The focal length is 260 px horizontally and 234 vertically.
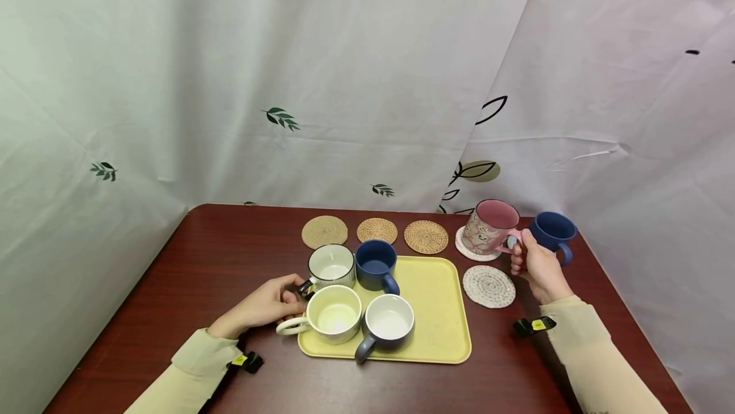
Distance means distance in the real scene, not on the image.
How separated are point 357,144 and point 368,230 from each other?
234 mm

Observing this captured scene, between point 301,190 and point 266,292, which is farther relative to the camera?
point 301,190

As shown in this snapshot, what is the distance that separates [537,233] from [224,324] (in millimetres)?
608

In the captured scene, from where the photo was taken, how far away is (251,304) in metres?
0.44

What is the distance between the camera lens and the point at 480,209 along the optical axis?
1.773 ft

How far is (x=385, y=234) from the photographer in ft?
2.10

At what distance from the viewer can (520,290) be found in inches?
21.20

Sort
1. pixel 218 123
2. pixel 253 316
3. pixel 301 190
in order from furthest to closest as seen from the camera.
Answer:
pixel 301 190, pixel 218 123, pixel 253 316

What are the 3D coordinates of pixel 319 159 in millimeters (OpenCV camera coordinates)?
(-113, -112, 559)

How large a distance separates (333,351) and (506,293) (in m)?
0.36

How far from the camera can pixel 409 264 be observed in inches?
22.96

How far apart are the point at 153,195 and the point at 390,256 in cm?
51.0

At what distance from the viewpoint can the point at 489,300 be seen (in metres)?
0.53

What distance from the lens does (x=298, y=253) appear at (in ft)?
1.94

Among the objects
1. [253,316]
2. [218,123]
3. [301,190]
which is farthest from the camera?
[301,190]

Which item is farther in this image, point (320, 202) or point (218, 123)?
point (320, 202)

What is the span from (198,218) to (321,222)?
1.027 feet

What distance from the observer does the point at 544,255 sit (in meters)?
0.46

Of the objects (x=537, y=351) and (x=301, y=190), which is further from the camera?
(x=301, y=190)

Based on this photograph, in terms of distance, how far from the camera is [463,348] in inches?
18.15

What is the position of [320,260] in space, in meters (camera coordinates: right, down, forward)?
(-0.097, 0.108, 0.491)

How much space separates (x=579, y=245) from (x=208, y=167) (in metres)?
0.86

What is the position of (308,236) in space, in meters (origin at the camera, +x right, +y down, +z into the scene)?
(-0.153, 0.075, 0.623)
